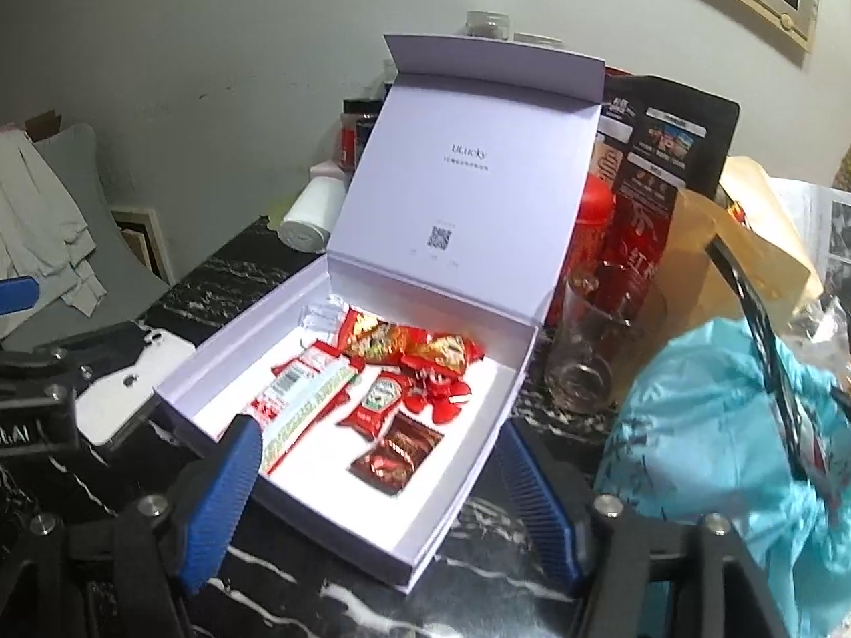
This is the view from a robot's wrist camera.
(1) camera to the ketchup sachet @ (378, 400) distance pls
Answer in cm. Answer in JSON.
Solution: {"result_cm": 33}
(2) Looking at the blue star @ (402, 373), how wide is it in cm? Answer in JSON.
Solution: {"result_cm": null}
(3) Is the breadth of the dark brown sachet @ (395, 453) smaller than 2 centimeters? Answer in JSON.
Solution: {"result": false}
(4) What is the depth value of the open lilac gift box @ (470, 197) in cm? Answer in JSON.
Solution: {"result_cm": 37}
